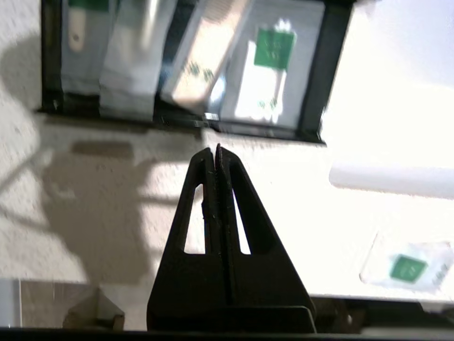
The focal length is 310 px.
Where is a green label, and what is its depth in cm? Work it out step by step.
Pixel: (274, 41)
Endpoints: (256, 47), (291, 51)
Size in the image = √((291 − 256)² + (51 − 47)²) = 35 px
Physical size ≈ 2.8 cm
Distance from the camera = focal length × physical size ÷ size in the image = 310 × 2.8 ÷ 35 = 24.8 cm
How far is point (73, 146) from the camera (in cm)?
26.9
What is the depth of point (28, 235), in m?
0.291
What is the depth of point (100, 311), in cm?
131.1
